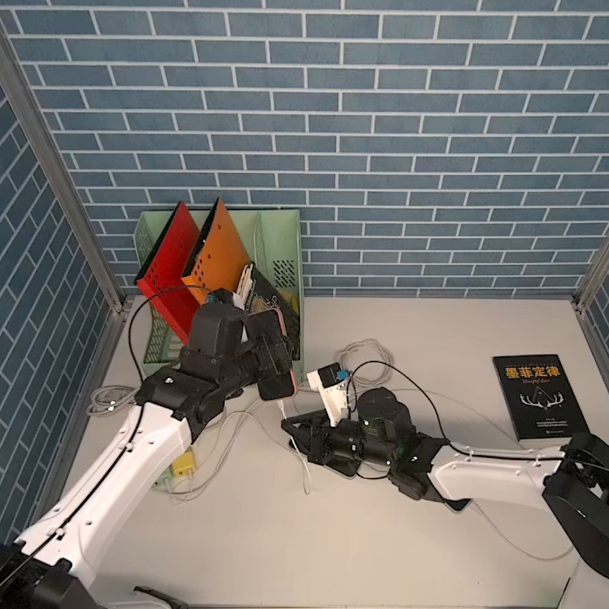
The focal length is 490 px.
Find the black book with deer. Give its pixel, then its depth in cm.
(542, 379), 106.2 cm
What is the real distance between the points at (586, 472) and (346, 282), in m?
0.799
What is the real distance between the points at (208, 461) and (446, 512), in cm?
45.9
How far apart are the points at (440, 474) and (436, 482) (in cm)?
1.7
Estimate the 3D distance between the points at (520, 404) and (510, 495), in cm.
51.4
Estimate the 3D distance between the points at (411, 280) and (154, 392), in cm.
82.3
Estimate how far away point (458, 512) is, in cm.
89.0
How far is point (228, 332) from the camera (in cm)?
59.9
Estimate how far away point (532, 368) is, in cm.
108.6
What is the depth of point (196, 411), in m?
0.550
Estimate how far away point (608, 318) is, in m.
1.194
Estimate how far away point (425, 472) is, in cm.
64.6
